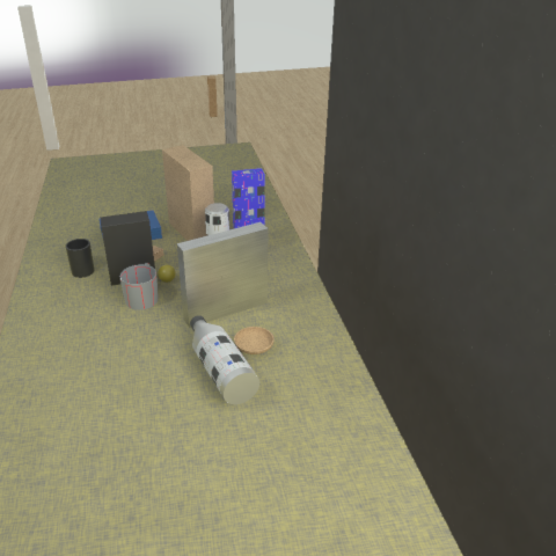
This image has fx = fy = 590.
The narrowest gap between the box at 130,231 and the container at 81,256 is 4 centimetres.
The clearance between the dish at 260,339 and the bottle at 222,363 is 2 centimetres.
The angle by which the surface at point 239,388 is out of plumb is 0 degrees.
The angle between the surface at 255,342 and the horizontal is 0 degrees.
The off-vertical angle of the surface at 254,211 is 0 degrees.
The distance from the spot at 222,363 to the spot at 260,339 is 16 centimetres.
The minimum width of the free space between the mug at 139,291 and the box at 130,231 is 1 centimetre.
